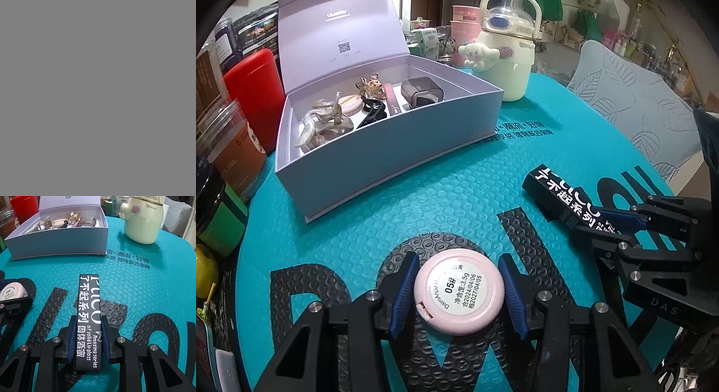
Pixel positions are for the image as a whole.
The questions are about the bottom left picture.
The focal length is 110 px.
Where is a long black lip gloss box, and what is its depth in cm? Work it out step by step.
Location: (89, 306)
Endpoints: (77, 322), (101, 322)
Size in the image = 101 - 77 = 24 px
Actual size: about 2.4 cm
Distance = focal length * actual size / size in the image = 110 * 2.4 / 24 = 11.0 cm
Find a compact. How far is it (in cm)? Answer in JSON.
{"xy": [11, 293], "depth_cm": 12.5}
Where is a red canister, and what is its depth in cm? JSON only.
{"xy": [25, 207], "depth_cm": 24.1}
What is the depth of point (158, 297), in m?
0.148
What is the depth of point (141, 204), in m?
0.157
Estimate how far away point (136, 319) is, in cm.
12.9
